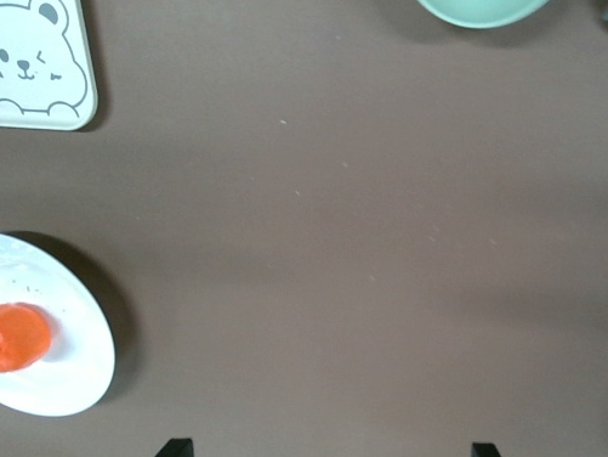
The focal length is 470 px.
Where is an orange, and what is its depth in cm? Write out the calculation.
Location: (12, 337)
Edges: (15, 304), (15, 370)
Apparent size = 370 − 304 = 66 px
Actual size ≈ 6.9 cm
Distance = focal length × actual size ÷ apparent size = 470 × 6.9 ÷ 66 = 49.1 cm
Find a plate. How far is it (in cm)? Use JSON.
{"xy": [67, 371], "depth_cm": 54.2}
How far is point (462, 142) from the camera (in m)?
0.399
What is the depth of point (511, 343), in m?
0.467
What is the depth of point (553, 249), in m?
0.425
